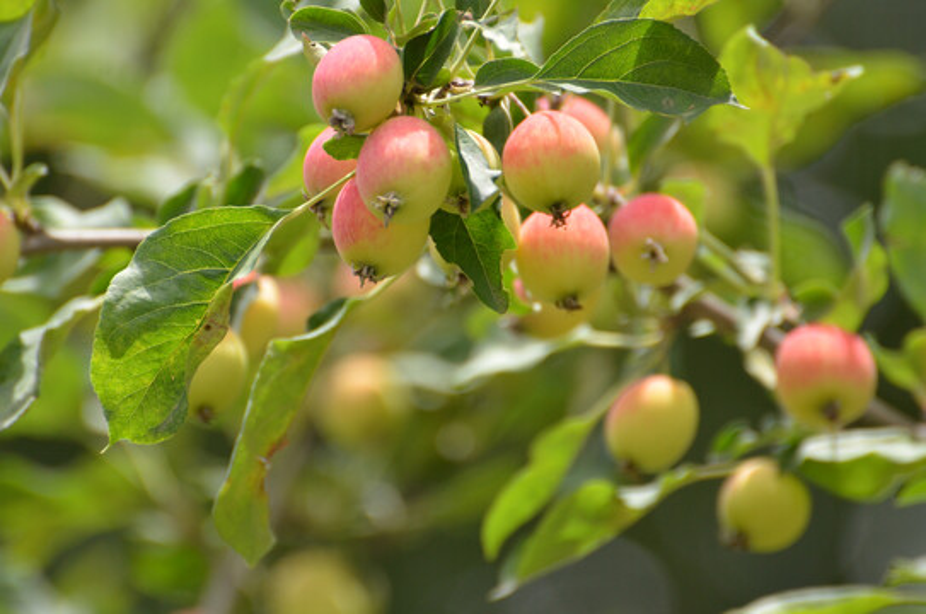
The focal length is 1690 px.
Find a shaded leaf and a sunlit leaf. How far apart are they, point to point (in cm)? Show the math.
Shaded leaf: pixel (272, 434), depth ≈ 45.0 cm
Sunlit leaf: pixel (171, 316), depth ≈ 42.0 cm
Difference across the image ≈ 3.8 cm
Depth difference = 45.0 - 42.0 = 3.0 cm
Straight-line distance = sqrt(difference across the image^2 + depth difference^2) = sqrt(3.8^2 + 3.0^2) = 4.8 cm
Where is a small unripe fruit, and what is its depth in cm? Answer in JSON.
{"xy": [551, 164], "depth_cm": 40.5}
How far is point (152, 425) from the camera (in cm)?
42.2
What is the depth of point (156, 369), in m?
0.42
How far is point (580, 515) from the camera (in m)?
0.56
